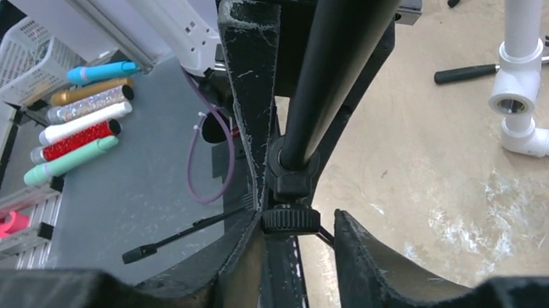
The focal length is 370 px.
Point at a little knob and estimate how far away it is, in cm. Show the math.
Position in the image: (289, 221)
Opposite edges: (262, 219), (319, 219)
Apparent span = 319 − 262 = 57 px
True span ≈ 2.1 cm
Distance = focal length × true span ÷ apparent span = 370 × 2.1 ÷ 57 = 13.6 cm
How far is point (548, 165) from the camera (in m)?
0.43
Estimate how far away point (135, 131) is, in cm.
77.7
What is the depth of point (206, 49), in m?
0.51
